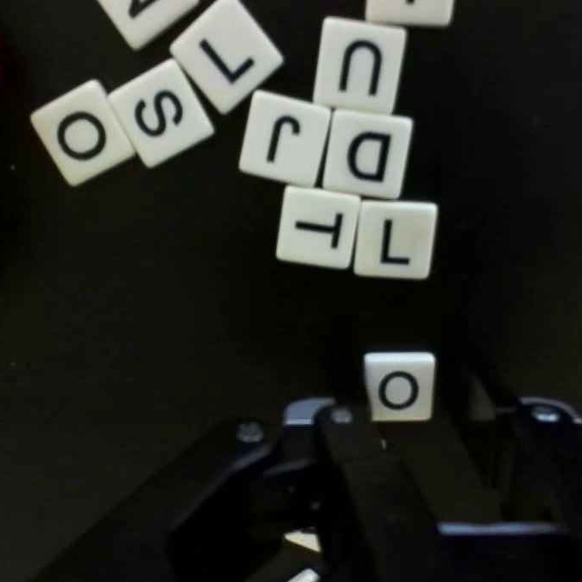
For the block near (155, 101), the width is 19mm.
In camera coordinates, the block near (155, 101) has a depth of 147mm.
